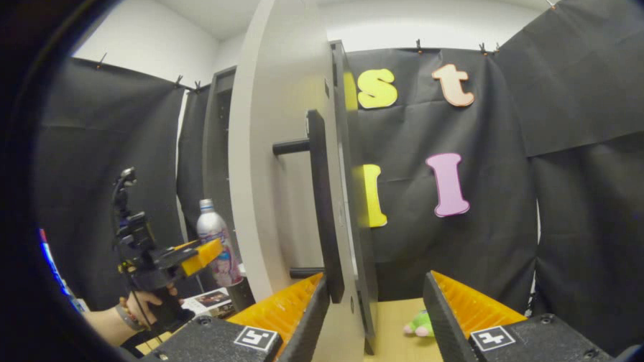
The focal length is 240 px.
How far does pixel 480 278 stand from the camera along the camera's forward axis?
0.744 meters

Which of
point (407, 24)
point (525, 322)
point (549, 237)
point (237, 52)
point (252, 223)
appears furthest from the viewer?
point (237, 52)

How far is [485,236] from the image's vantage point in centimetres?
75.0

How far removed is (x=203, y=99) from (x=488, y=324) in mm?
1217

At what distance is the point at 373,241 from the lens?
920 mm

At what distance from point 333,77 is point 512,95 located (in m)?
0.861

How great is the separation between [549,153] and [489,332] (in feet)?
3.244

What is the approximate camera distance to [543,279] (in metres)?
0.568

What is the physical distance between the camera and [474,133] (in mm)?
792

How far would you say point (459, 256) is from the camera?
0.786 meters

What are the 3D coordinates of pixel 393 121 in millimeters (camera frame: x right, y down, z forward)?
(299, -294, 929)

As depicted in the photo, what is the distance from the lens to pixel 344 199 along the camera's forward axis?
1.653 feet

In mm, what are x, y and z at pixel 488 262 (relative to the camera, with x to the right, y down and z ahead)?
(690, 404, 735)

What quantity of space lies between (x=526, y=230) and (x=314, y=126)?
1.055 metres

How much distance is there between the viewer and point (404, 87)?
3.027ft

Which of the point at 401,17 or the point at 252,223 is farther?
the point at 401,17

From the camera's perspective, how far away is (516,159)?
0.715m

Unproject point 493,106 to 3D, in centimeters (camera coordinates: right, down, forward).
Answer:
(73.7, -39.5, 76.6)

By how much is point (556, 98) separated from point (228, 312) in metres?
1.556

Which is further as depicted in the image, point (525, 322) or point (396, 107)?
point (396, 107)

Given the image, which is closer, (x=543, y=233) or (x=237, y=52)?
(x=543, y=233)

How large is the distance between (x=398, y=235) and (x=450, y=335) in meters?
0.882

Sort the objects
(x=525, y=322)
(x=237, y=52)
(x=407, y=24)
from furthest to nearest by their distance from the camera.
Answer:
(x=237, y=52), (x=407, y=24), (x=525, y=322)
